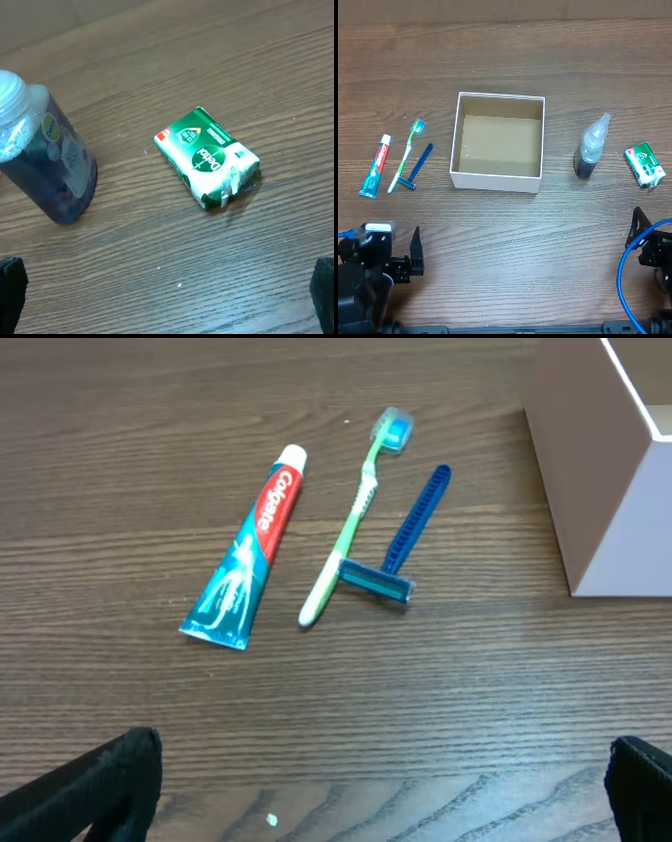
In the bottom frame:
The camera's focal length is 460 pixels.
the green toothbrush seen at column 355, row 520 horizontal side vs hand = left
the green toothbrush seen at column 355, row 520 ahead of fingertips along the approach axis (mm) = 201
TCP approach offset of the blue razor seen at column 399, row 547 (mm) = 178
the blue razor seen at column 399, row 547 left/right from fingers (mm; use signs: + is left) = -6
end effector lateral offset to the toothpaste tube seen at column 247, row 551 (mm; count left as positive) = 79
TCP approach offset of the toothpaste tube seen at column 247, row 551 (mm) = 167
